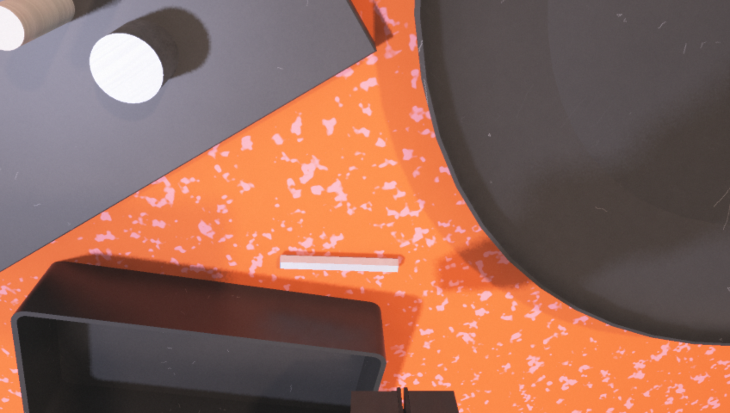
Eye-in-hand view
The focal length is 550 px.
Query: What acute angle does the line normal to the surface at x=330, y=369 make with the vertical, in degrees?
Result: 0°
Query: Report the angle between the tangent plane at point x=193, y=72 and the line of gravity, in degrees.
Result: 90°
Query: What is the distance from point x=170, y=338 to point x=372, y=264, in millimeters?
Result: 84 mm
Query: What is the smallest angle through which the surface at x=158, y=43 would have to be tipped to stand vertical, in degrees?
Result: 0°
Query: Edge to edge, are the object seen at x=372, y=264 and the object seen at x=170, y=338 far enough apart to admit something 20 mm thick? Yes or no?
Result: No
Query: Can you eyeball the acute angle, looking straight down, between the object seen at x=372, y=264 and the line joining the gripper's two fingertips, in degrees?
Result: 4°
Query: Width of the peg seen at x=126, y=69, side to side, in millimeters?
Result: 17 mm
